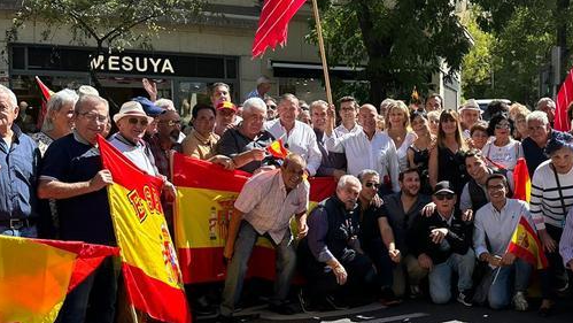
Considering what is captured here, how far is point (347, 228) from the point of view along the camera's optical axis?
7.25 metres

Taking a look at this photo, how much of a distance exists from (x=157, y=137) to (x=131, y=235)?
1911mm

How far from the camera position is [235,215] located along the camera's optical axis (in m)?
6.86

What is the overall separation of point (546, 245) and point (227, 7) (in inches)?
550

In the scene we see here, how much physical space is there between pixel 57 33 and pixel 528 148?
12.7 m

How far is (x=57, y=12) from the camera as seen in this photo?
13.9 meters

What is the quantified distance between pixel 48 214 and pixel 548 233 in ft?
14.5

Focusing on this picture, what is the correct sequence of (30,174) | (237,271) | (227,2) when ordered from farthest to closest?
(227,2) > (237,271) > (30,174)

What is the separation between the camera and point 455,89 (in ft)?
99.8

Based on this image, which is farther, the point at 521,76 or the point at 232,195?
the point at 521,76

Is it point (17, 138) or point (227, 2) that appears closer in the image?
point (17, 138)

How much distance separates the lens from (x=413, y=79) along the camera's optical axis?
47.2 feet

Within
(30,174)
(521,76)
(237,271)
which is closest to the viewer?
(30,174)

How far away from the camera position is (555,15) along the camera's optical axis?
18.4 meters

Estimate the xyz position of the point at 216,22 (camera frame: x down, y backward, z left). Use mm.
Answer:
(-3511, -19123, 1748)

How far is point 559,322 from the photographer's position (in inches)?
246

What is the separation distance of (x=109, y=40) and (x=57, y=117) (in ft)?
29.9

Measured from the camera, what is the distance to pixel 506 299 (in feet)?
22.3

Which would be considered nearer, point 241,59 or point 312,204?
point 312,204

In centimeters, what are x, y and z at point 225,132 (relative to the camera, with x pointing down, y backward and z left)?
(-27, -721, 58)

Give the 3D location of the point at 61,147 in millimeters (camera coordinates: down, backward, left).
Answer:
(-89, -5176, 1516)

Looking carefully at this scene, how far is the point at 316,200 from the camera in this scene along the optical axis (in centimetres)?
775

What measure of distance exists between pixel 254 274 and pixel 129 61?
11.9 meters
